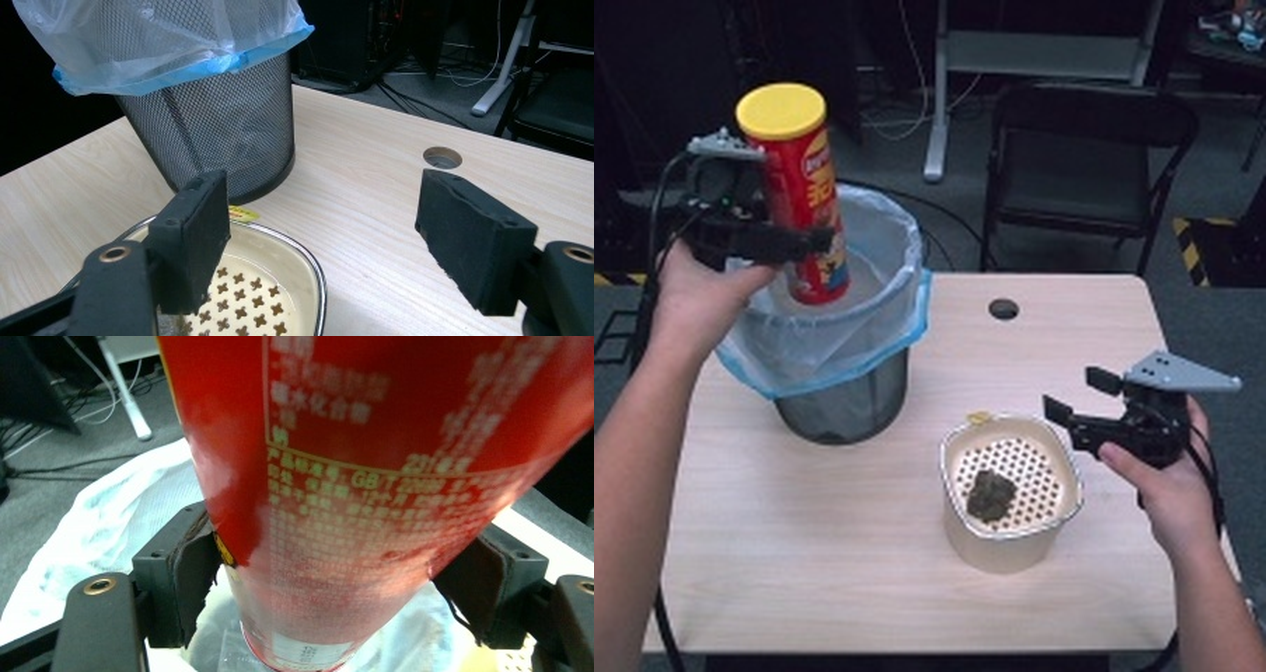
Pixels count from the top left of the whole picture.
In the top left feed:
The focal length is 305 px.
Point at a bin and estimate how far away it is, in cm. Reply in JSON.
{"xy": [209, 132], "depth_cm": 30.9}
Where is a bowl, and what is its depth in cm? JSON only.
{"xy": [266, 293], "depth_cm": 18.4}
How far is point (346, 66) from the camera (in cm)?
186.1
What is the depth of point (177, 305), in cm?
7.3
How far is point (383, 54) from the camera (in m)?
2.014
